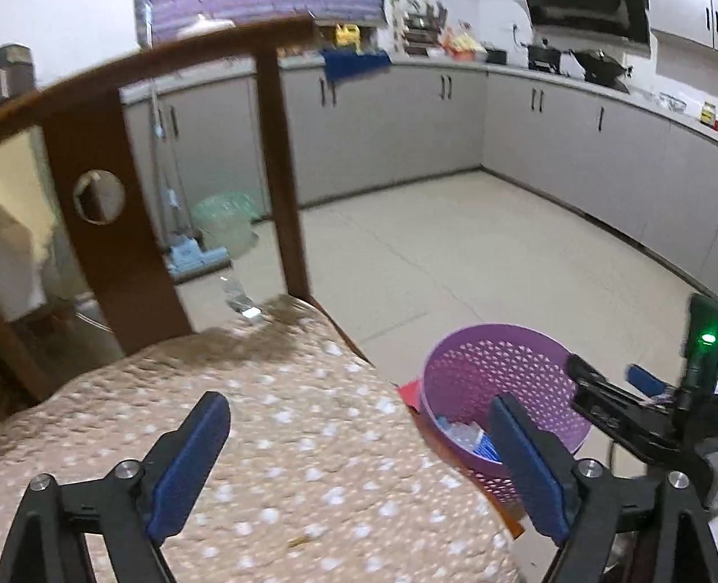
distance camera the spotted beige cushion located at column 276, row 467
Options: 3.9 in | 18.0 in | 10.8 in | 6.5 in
10.8 in

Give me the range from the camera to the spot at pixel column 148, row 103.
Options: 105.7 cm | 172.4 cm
105.7 cm

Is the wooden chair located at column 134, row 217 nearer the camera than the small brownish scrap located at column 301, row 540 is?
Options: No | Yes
No

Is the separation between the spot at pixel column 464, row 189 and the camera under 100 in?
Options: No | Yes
Yes

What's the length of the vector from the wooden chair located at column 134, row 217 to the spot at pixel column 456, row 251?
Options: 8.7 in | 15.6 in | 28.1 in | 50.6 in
50.6 in

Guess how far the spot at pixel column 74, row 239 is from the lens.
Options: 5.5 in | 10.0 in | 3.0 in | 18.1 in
10.0 in

